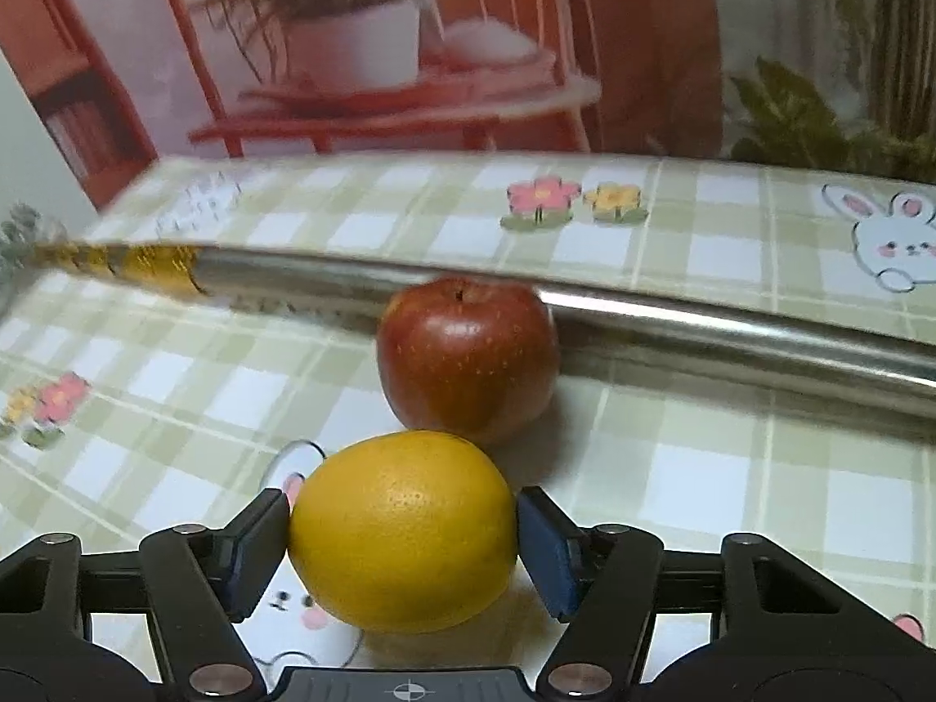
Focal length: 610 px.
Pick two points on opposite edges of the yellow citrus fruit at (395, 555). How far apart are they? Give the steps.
True span ≈ 4.5 cm
Edge pixels: (383, 434), (404, 634)
Apparent span = √((404 − 383)² + (634 − 434)²) = 201 px
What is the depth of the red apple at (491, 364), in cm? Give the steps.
True span ≈ 6.0 cm
Edge pixels: (377, 353), (557, 371)
Apparent span = √((557 − 377)² + (371 − 353)²) = 181 px
Distance from the camera = focal length × true span / apparent span = 610 × 6.0 / 181 = 20.2 cm
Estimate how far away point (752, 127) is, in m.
0.449
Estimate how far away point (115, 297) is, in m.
0.386
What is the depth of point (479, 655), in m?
0.173
